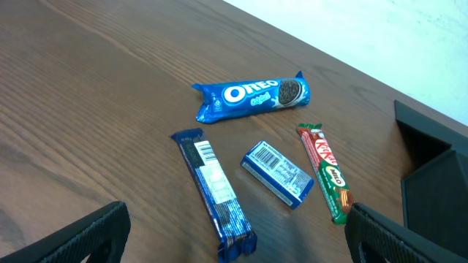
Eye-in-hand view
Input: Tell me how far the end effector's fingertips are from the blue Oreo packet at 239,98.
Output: 21.7 cm
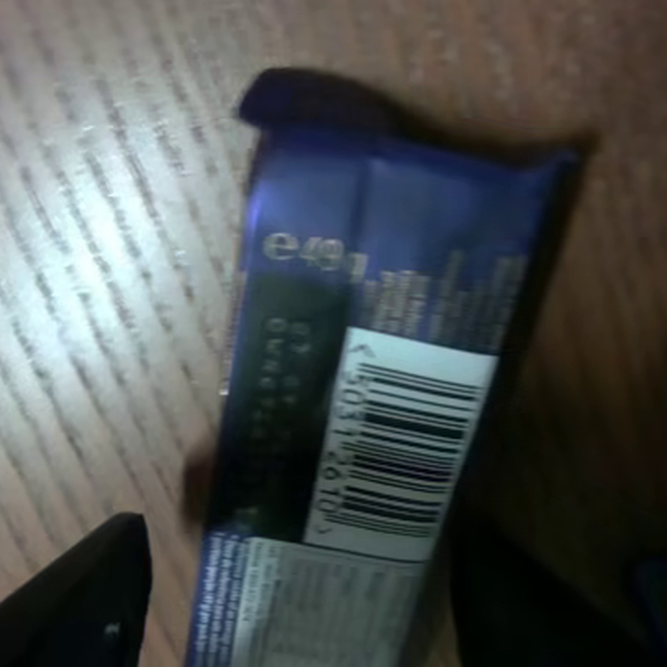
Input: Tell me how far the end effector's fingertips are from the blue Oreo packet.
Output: 5.4 cm
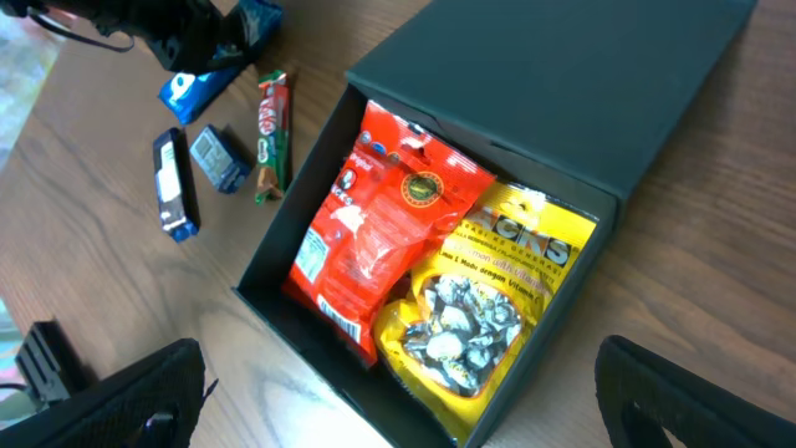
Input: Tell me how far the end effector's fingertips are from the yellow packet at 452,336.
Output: 17.2 cm
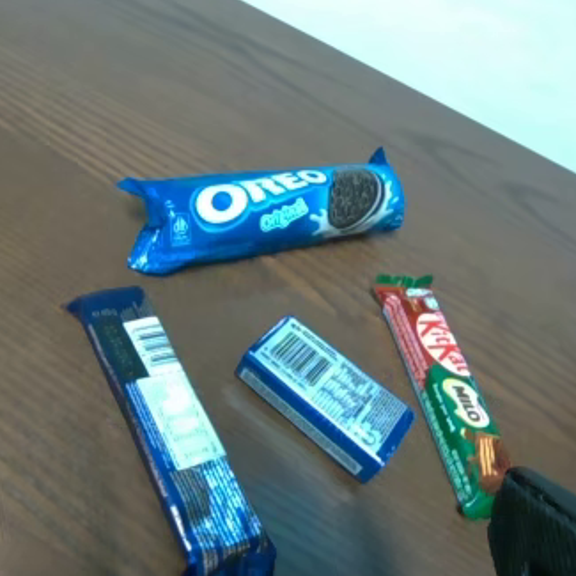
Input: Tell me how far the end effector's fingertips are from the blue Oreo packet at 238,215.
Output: 21.9 cm
